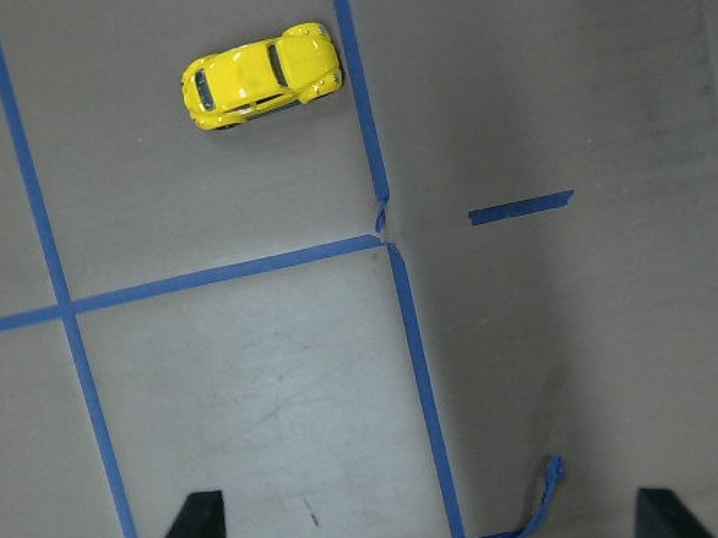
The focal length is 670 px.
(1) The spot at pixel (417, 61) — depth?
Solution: 45.8 cm
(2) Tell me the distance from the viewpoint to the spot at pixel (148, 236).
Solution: 48.4 cm
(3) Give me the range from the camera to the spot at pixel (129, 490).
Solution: 51.3 cm
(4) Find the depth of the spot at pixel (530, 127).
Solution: 45.9 cm
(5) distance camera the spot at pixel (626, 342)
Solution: 47.7 cm
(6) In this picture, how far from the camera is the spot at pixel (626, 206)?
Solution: 46.3 cm
